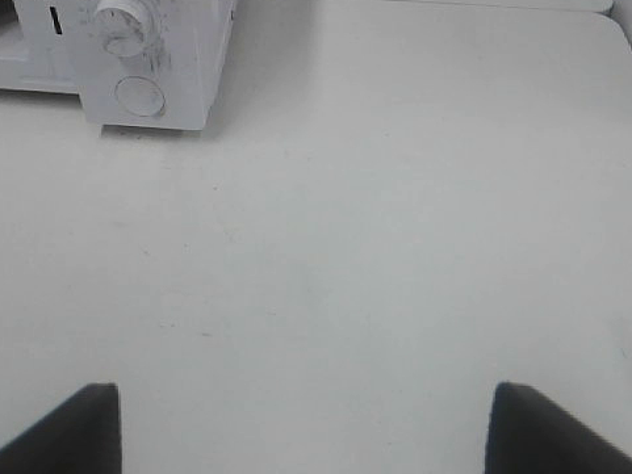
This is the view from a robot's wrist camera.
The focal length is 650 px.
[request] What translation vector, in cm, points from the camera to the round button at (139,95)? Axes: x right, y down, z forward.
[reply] [-12.5, -12.3, 49.4]
